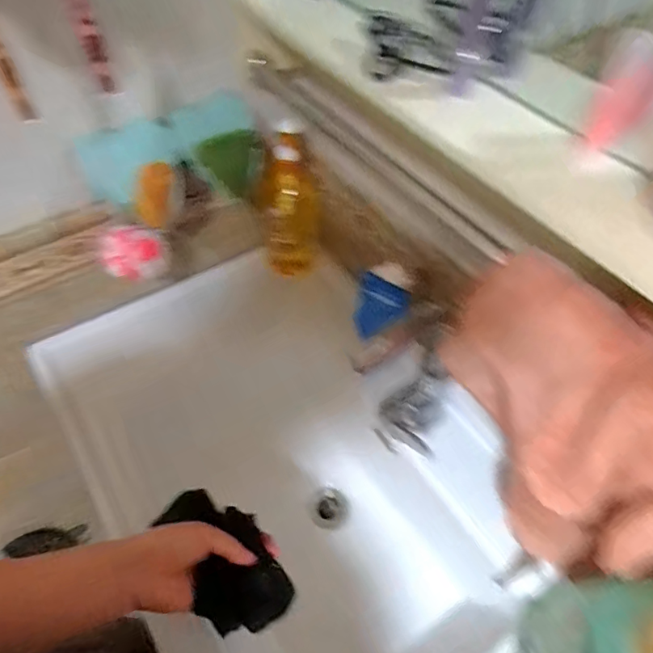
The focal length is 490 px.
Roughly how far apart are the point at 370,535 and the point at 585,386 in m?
0.52

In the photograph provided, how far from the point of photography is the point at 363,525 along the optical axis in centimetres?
76.0

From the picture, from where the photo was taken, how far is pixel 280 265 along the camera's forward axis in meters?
0.85

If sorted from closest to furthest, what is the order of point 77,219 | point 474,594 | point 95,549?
point 95,549 → point 77,219 → point 474,594

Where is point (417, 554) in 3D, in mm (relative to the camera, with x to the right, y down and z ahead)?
(138, 346, 750)

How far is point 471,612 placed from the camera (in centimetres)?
70.3

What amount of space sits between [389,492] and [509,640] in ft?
0.88

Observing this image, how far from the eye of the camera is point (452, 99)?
15.72 inches

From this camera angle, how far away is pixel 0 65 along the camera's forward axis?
1.426 ft

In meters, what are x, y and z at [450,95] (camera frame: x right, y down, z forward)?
(0.101, -0.188, 0.402)

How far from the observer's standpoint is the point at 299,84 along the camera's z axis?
650mm

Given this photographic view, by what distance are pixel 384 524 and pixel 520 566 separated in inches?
10.47

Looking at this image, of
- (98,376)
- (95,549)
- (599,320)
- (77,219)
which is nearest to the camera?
(599,320)

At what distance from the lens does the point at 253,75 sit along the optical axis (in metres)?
0.61

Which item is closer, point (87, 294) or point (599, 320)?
point (599, 320)

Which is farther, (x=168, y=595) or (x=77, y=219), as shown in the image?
(x=77, y=219)

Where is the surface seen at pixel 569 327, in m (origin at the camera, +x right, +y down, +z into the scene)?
(0.174, 0.001, 0.355)

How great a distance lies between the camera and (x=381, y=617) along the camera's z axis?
73.7 centimetres

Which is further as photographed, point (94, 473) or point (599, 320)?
point (94, 473)

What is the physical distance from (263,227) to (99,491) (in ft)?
1.48

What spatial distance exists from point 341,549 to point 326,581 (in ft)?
0.18

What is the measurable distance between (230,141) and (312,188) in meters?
0.16

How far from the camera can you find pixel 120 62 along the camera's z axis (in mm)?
618
